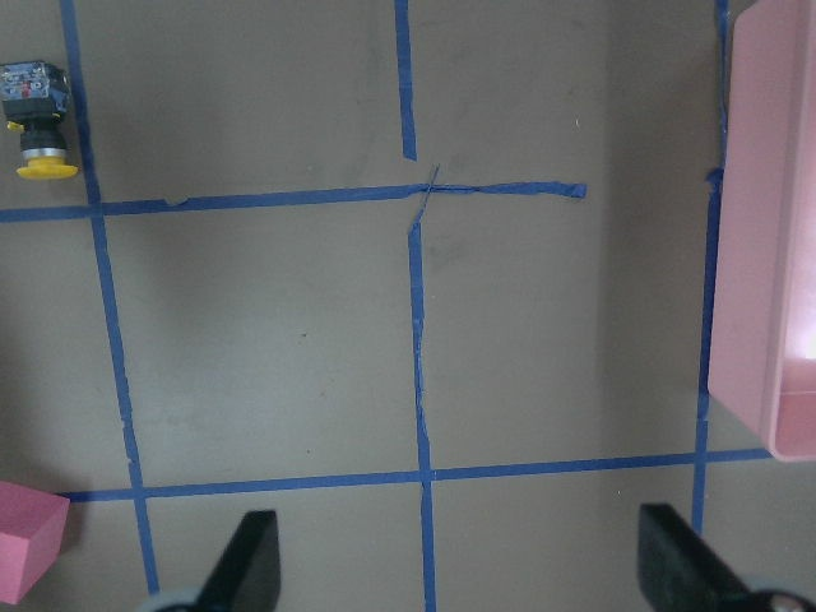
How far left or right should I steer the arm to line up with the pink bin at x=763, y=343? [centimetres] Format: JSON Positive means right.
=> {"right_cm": 22.4}
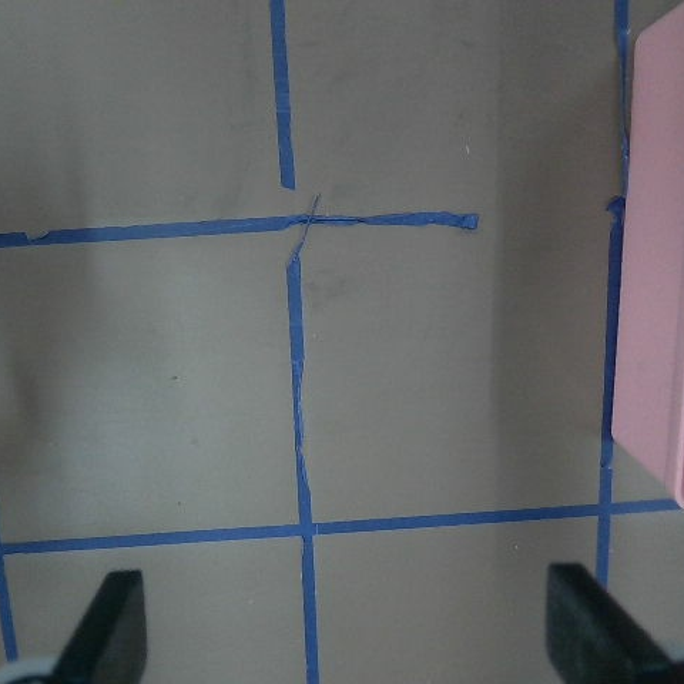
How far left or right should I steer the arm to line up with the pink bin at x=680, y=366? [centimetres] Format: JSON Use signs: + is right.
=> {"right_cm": 22.1}
